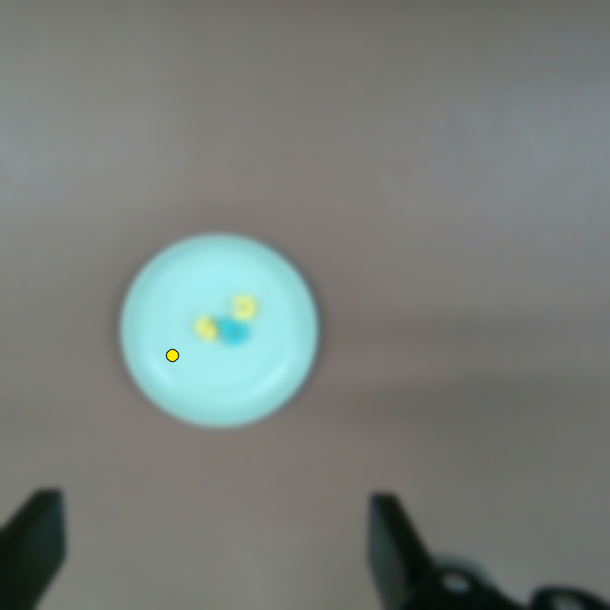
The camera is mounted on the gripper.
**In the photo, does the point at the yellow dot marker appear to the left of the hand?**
yes

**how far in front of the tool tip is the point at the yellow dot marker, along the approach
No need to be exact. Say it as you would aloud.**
fifteen inches

